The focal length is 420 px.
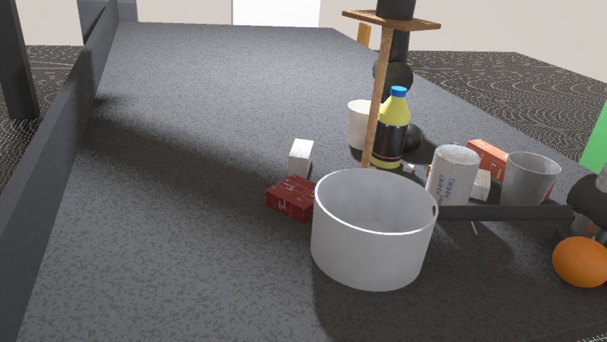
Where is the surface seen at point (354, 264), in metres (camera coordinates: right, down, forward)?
(0.066, 0.120, 0.544)

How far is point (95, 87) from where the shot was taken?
1121mm

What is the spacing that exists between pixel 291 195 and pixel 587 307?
17.42 inches

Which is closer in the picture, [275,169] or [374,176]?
[374,176]

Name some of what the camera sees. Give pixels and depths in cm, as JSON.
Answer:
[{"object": "can", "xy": [452, 174], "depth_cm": 68.7}, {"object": "block", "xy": [300, 158], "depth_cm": 78.9}, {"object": "cup", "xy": [527, 181], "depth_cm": 71.9}, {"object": "box", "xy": [292, 198], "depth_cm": 68.8}]

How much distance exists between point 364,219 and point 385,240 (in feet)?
0.60

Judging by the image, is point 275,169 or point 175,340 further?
point 275,169

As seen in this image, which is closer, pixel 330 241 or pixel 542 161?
pixel 330 241

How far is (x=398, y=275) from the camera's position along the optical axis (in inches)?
21.75

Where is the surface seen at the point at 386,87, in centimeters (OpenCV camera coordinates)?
(19.7, -19.9, 100.5)

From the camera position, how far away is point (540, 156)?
0.77 m

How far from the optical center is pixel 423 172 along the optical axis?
876mm

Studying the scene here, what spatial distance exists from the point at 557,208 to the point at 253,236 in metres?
0.42

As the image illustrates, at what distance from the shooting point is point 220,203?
710 mm

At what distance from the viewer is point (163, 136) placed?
921 mm

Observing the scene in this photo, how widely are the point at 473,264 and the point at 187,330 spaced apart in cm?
41.2

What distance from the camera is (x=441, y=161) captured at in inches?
27.27

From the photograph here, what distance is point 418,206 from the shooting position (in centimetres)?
63.2
